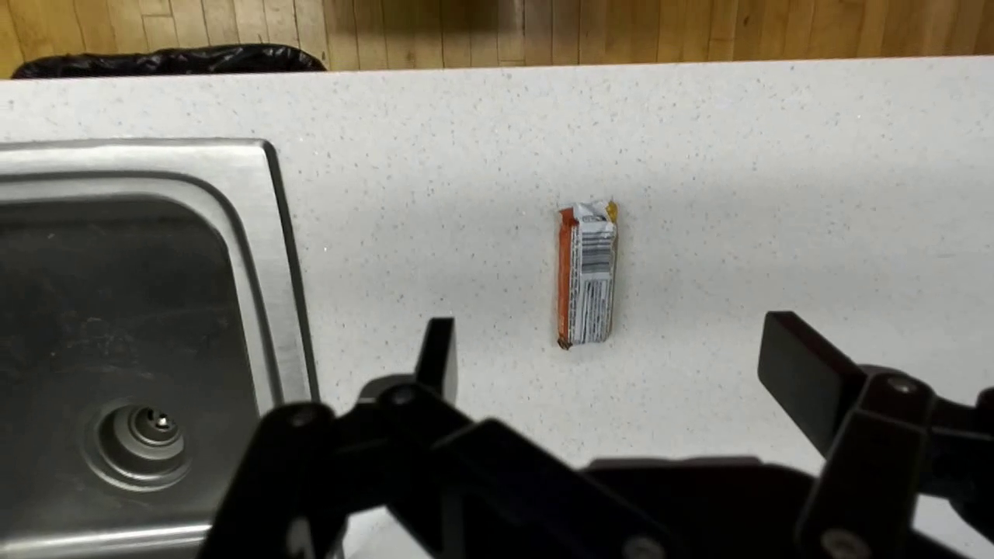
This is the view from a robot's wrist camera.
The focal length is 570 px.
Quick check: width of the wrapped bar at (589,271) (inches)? 1.7 inches
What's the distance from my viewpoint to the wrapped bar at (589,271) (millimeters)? 430 millimeters
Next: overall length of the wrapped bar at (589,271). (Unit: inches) 4.3 inches
